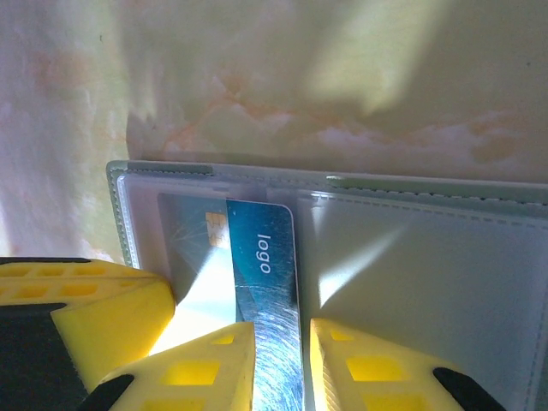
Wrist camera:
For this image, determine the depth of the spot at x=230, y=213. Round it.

10 cm

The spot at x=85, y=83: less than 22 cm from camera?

yes

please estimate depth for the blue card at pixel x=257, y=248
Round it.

10 cm

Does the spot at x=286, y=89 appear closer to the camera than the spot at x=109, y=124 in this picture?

yes

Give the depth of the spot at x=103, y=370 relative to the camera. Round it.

10 cm

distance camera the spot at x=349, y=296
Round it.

9 cm

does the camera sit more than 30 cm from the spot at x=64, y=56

no

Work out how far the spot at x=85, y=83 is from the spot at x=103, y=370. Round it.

12 cm

